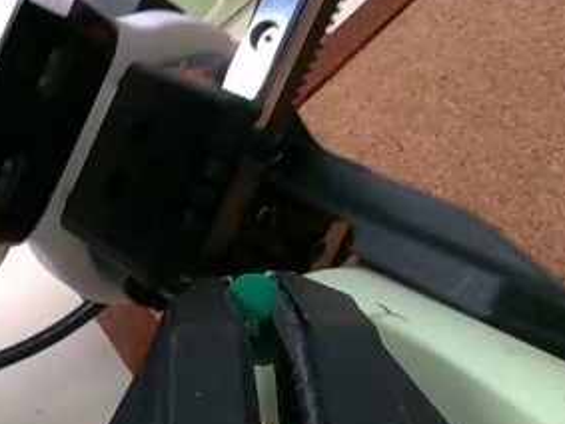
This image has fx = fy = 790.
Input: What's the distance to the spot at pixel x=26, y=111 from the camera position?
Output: 0.104 m.
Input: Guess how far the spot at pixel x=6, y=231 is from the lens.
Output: 0.115 m.
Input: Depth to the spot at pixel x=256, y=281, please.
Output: 0.099 m.
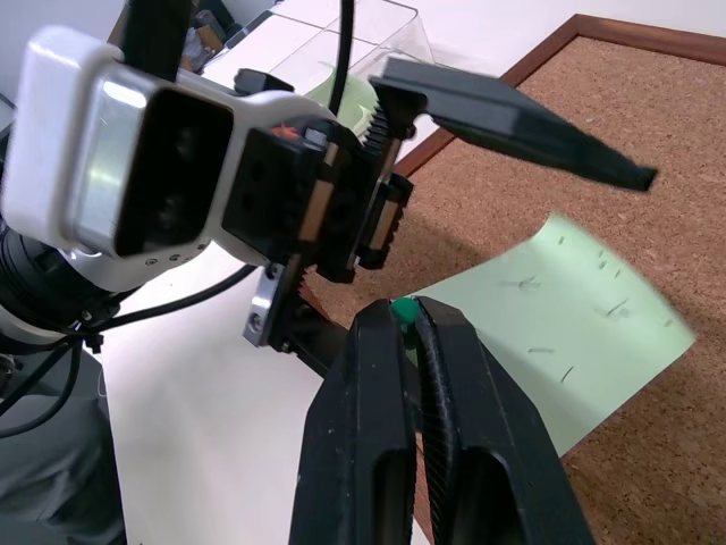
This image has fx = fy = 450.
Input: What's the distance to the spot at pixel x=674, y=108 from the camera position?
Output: 0.237 m.
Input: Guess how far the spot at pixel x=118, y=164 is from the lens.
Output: 0.089 m.
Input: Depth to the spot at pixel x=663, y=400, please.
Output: 0.166 m.
